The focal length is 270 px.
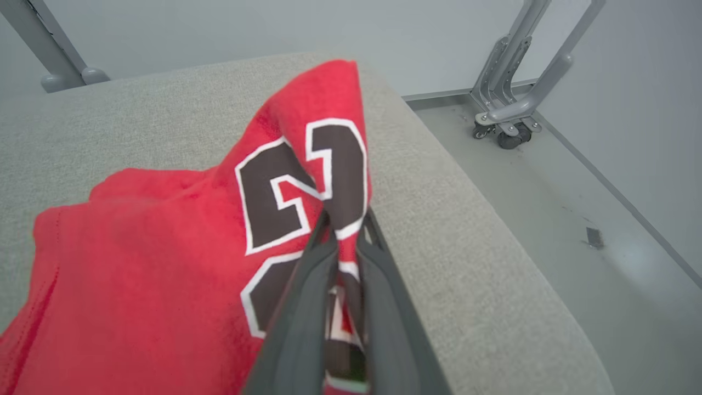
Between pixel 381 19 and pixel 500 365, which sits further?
pixel 381 19

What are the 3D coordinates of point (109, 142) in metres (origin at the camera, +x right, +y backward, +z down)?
(-0.197, -0.214, -0.042)

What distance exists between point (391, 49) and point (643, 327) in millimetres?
803

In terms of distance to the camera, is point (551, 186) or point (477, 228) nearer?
point (477, 228)

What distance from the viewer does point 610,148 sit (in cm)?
61.6

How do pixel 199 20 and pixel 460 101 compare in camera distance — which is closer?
pixel 199 20

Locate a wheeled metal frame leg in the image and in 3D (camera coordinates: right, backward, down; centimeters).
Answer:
(510, 109), at (47.3, -77.1, -24.5)

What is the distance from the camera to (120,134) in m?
0.221

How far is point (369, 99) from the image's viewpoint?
0.292 m

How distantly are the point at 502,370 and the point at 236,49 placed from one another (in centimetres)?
63.8

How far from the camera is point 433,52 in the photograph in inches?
28.40

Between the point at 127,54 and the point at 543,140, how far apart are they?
3.315ft

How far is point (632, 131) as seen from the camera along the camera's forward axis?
567 mm

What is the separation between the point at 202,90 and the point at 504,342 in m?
0.333

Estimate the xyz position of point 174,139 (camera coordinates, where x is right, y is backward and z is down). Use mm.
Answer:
(-147, -222, -46)

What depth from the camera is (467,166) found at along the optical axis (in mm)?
687

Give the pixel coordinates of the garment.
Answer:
(137, 264)

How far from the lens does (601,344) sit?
1.524 feet

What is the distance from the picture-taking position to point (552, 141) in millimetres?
753
